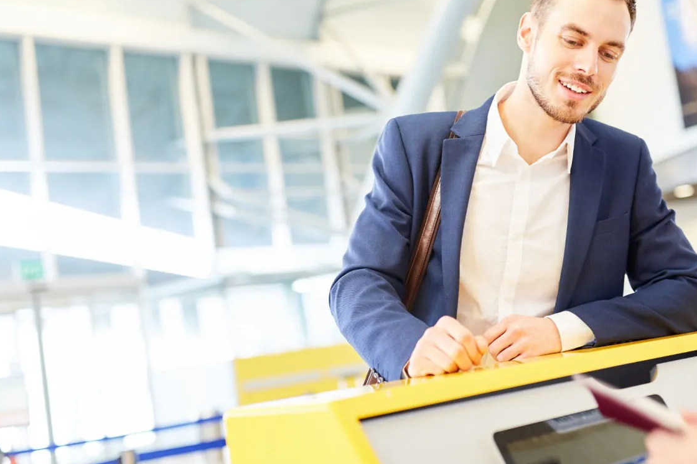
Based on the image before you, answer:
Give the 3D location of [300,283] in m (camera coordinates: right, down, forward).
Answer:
(-0.77, 0.83, 13.49)

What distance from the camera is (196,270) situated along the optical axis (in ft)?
40.7

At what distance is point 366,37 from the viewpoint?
560 inches

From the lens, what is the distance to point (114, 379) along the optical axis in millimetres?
11479

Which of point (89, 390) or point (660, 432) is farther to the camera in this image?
point (89, 390)

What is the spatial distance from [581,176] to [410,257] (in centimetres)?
43

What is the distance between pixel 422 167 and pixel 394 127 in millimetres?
127

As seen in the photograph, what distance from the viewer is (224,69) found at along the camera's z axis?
13.2 meters

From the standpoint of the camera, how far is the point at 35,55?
448 inches

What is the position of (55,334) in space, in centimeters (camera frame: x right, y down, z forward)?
(-379, 132, 1102)

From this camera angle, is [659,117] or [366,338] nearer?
[366,338]

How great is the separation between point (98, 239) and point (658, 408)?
11.4m

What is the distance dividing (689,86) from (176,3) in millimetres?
7314

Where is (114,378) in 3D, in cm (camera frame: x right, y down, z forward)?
(-315, 198, 1148)

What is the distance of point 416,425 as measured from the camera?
3.57ft

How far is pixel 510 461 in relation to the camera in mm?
1047

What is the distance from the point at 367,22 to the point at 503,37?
13.9 feet

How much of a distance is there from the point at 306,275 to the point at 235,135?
2510 millimetres

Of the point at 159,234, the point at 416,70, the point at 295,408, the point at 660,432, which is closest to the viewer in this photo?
the point at 660,432

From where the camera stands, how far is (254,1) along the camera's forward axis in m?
12.7

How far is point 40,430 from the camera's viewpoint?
416 inches

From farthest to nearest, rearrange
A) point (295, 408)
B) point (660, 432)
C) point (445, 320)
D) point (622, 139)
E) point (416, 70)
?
point (416, 70), point (622, 139), point (445, 320), point (295, 408), point (660, 432)

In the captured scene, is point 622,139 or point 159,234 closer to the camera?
point 622,139
